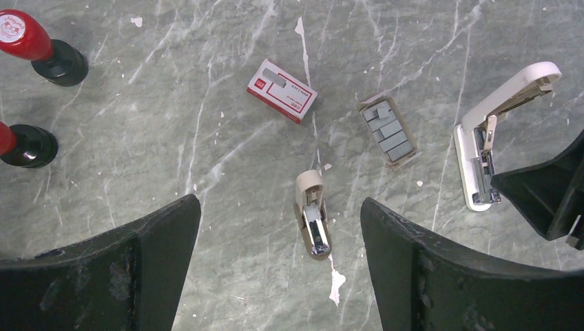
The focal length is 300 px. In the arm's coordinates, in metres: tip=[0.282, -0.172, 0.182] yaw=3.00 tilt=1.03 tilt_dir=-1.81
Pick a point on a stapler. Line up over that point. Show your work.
Stapler: at (309, 206)
Going straight down, the gripper lands at: (260, 204)
Offset right in the picture: about 0.049 m
Offset up in the picture: about -0.002 m
Picture right, in the arm's axes = (cos(yaw), sin(yaw)) = (cos(3.00), sin(3.00)) = (-0.990, 0.141)
Picture up, in the arm's axes = (-sin(yaw), cos(yaw)) = (-0.141, -0.990)
Move = offset right * picture right + offset up * picture up = 0.049 * (-0.990, 0.141) + (-0.002) * (-0.141, -0.990) = (-0.048, 0.009) m
Goal = tip + move = (0.282, -0.172) + (-0.048, 0.009) = (0.234, -0.163) m
Distance to move = sqrt((-0.048)^2 + 0.009^2) = 0.049 m
Lined up before moving (within 0.02 m)? 0.049 >= 0.02, so no
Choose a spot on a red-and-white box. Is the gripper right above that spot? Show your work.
Red-and-white box: at (274, 86)
Going straight down, the gripper lands at: (260, 204)
Offset right in the picture: about 0.011 m
Offset up in the picture: about 0.125 m
Picture right, in the arm's axes = (cos(yaw), sin(yaw)) = (cos(3.00), sin(3.00)) = (-0.990, 0.141)
Picture up, in the arm's axes = (-sin(yaw), cos(yaw)) = (-0.141, -0.990)
Move = offset right * picture right + offset up * picture up = 0.011 * (-0.990, 0.141) + 0.125 * (-0.141, -0.990) = (-0.029, -0.122) m
Goal = tip + move = (0.282, -0.172) + (-0.029, -0.122) = (0.253, -0.294) m
Distance to move = sqrt((-0.029)^2 + (-0.122)^2) = 0.125 m
Lined up (within 0.02 m)? 0.125 >= 0.02, so no
